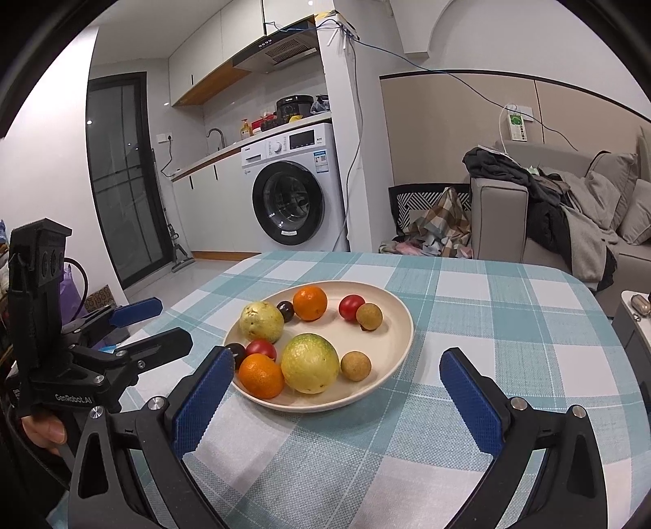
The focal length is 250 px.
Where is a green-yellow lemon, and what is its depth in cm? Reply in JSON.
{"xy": [310, 363], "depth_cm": 18.1}
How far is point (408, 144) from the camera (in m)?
1.384
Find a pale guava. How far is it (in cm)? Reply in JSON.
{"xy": [261, 322], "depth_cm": 24.2}
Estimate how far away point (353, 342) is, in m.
0.254
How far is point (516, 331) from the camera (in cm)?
22.1
